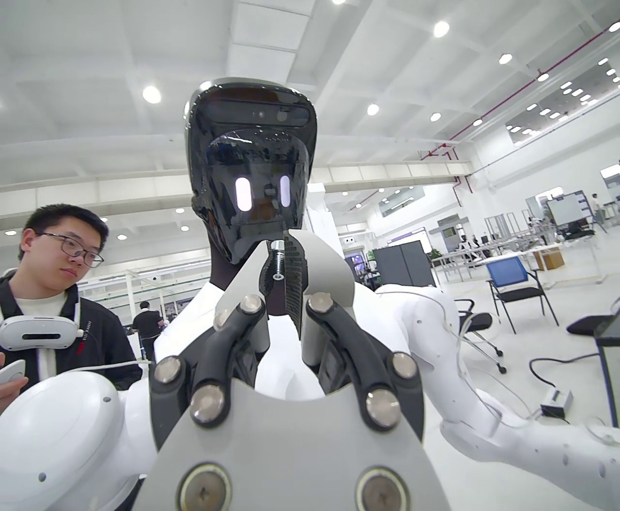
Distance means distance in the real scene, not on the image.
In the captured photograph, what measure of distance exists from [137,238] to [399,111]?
21.507ft

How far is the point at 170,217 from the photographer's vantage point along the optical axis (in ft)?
16.654

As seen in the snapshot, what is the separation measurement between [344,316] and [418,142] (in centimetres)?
684.2

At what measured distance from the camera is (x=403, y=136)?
17.516ft

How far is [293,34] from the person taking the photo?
292.2 centimetres

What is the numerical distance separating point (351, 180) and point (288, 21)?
327.3 centimetres

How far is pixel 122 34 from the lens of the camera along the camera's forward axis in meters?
2.448

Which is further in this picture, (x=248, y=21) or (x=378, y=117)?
(x=378, y=117)

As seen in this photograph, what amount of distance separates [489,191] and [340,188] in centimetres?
416.3

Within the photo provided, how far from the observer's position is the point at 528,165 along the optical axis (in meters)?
4.949

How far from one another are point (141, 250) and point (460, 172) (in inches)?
338.67

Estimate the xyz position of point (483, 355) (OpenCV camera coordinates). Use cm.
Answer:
(184.8, 106.6, 218.1)

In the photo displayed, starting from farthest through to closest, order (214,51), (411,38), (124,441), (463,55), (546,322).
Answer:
(463,55), (411,38), (214,51), (546,322), (124,441)

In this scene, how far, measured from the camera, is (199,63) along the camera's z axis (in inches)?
119.05

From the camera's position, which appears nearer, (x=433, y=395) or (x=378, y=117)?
(x=433, y=395)

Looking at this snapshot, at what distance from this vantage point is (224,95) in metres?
0.216

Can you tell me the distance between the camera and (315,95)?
3803 millimetres

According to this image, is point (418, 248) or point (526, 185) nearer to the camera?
point (418, 248)

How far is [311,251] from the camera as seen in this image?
0.108 meters

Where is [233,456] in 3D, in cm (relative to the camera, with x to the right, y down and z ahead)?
(-1.4, 4.6, 4.9)

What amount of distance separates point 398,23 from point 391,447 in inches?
181.09

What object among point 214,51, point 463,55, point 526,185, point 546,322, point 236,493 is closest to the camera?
point 236,493

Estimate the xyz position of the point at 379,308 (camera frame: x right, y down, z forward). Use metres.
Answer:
(0.107, 0.081, 0.307)
